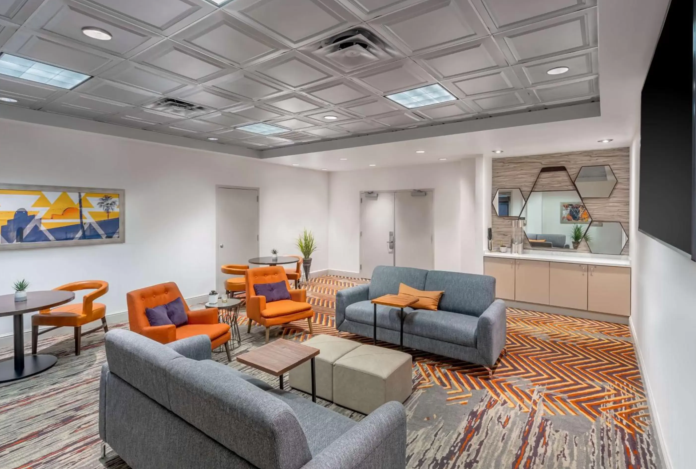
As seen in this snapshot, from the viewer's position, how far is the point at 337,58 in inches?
121

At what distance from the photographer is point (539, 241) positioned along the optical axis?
663 centimetres

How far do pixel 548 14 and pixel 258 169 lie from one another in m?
6.29

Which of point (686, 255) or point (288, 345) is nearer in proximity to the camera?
point (686, 255)

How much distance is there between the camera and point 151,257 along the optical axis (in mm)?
5975

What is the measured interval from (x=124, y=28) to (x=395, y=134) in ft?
12.7

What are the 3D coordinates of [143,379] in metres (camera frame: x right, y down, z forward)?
(-1.13, 0.81, 1.98)

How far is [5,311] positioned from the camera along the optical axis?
344 cm

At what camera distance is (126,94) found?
3.96 meters

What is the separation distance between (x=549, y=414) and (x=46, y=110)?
6.48 metres

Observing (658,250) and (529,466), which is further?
(658,250)

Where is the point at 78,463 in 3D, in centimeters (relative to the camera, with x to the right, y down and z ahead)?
(-182, 155, 241)

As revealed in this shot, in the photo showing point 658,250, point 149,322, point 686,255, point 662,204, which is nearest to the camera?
point 686,255

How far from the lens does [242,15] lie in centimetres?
244

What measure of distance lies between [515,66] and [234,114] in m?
3.38

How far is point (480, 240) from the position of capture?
6684 mm

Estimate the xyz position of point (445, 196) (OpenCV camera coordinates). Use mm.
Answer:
(2111, -827, 7822)

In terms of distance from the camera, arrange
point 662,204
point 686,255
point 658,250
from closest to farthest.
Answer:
point 686,255, point 662,204, point 658,250

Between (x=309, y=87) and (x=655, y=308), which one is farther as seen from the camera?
(x=309, y=87)

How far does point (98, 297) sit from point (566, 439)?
17.7 ft

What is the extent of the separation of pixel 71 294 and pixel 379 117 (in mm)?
4345

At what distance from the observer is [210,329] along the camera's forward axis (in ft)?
12.6

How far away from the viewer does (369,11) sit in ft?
7.82
